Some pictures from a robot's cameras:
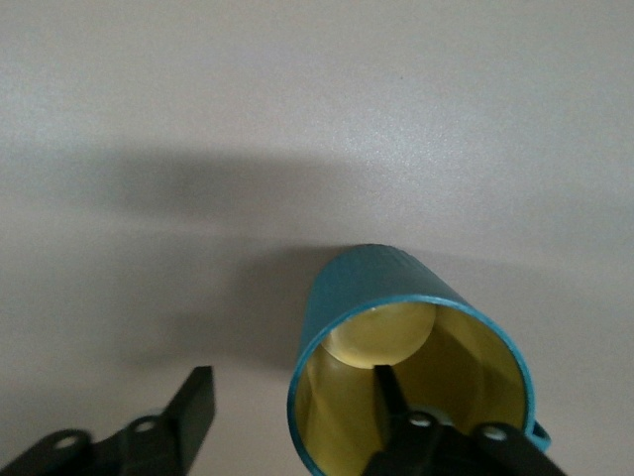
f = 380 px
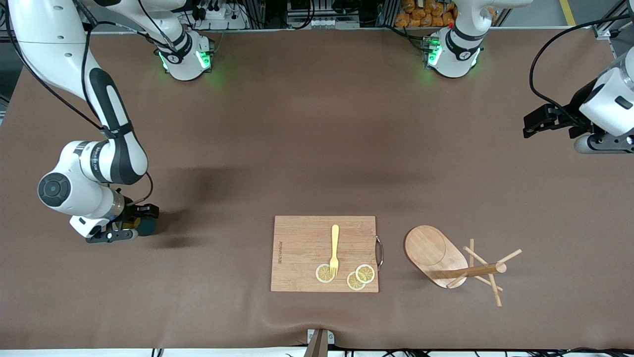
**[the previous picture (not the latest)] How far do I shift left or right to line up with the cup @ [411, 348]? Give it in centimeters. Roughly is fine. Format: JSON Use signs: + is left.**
{"left_cm": -6}

